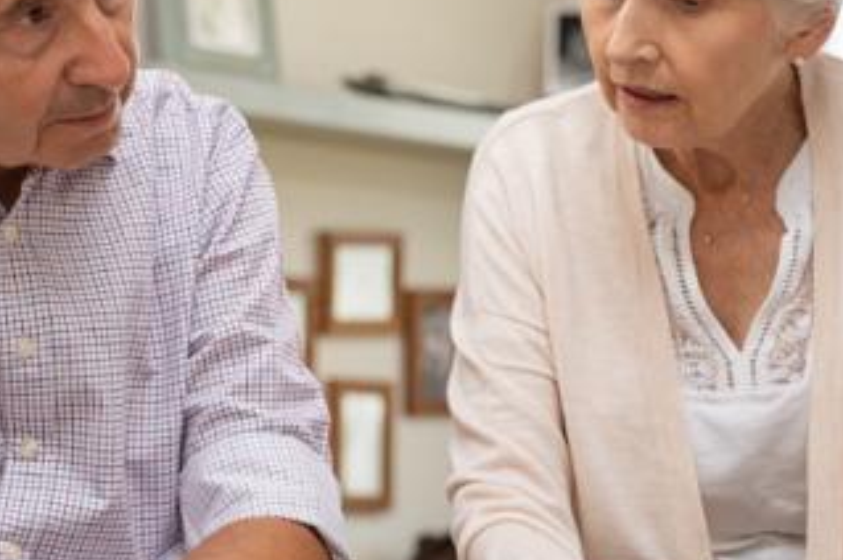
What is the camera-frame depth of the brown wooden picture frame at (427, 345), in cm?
519.5
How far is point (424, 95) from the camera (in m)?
4.979
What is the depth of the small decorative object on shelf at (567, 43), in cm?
548.0
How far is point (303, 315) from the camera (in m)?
4.953
